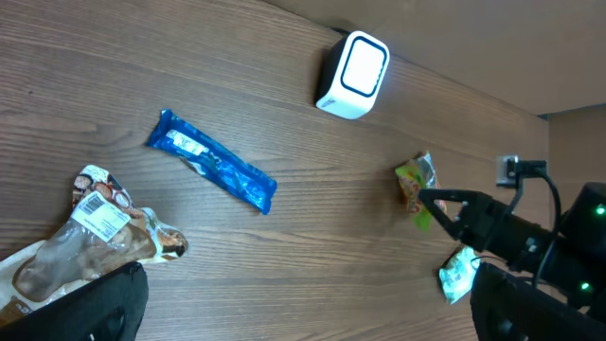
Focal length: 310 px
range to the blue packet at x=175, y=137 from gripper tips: 35 cm
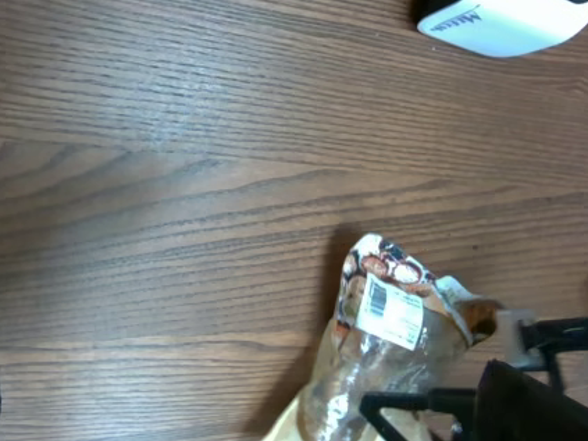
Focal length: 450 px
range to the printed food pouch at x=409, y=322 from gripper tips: 24 cm
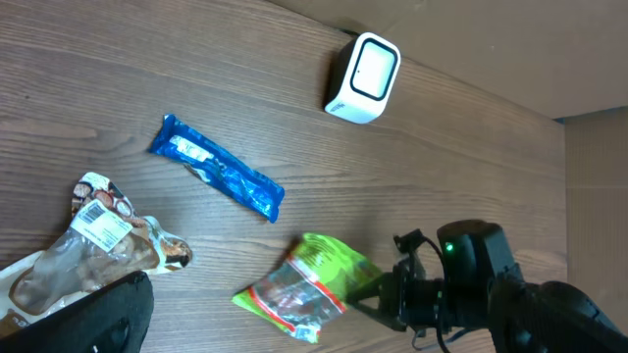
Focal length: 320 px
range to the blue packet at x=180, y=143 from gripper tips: 36 cm
